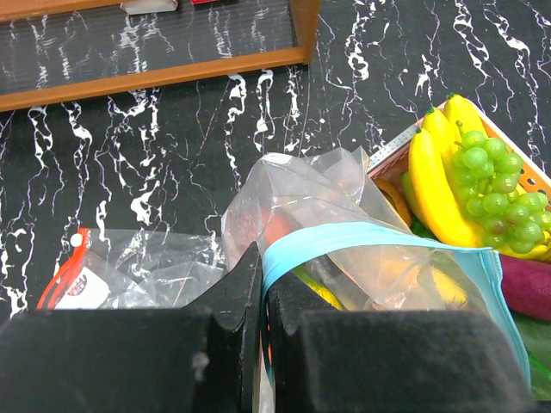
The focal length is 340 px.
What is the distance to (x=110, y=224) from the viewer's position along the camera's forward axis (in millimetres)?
426

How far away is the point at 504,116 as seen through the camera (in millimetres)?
435

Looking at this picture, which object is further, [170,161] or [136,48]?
[136,48]

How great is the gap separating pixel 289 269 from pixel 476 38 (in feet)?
1.72

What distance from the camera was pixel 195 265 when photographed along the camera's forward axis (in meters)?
0.41

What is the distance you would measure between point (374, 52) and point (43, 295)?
0.52 meters

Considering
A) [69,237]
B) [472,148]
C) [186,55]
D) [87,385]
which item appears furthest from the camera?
[186,55]

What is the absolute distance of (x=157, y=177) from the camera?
1.433 feet

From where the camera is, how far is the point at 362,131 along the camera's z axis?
1.441 ft

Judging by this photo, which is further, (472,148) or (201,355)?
(472,148)

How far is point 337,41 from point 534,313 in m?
0.40

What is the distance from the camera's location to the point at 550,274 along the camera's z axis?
27.6cm

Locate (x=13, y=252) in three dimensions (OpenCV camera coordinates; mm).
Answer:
(-325, 55, 423)

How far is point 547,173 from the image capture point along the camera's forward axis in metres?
0.42

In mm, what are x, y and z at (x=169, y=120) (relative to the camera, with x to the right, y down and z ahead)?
(-135, -120, 454)

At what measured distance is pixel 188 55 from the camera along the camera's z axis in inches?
18.64

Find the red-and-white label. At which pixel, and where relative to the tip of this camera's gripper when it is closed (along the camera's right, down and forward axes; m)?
(78, 281), offset (-0.210, 0.062, 0.223)

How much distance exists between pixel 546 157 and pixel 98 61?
614 mm
